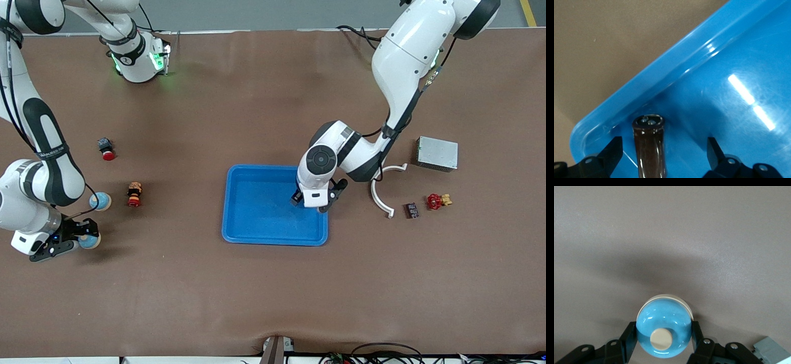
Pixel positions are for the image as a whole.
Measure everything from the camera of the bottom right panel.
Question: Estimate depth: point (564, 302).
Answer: 17.0 cm.

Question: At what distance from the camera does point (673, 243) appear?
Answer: 15.8 cm.

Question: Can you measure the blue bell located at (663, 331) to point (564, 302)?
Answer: 13.1 cm.

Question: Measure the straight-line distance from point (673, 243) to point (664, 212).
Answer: 3.5 cm.

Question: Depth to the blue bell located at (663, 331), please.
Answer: 12.5 cm.

